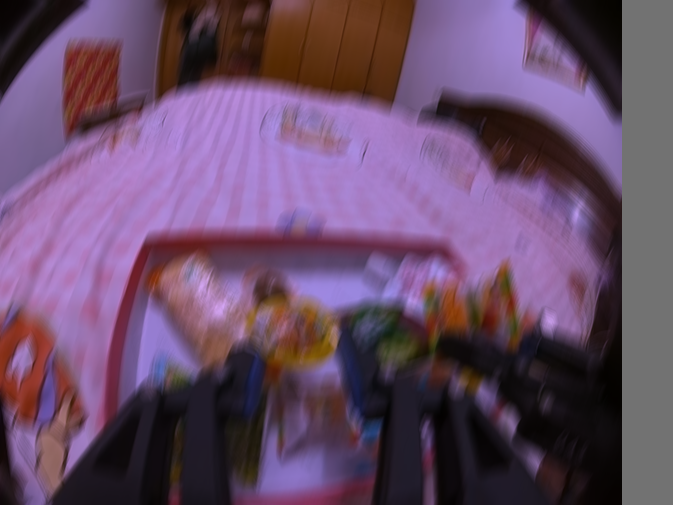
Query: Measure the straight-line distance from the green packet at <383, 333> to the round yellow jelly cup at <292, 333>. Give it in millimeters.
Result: 67 mm
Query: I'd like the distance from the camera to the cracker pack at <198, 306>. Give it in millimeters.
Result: 134 mm
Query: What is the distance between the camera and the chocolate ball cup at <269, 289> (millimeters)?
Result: 163 mm
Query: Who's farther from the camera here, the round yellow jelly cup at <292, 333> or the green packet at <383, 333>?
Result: the green packet
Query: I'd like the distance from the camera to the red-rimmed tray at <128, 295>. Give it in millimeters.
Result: 124 mm
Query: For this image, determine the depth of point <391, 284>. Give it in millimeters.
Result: 193 mm
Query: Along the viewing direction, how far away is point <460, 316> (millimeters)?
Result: 115 mm
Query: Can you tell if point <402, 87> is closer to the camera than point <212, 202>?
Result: nope
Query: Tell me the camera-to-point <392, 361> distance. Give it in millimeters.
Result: 128 mm
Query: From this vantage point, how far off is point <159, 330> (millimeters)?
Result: 139 mm
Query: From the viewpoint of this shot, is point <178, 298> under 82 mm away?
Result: nope
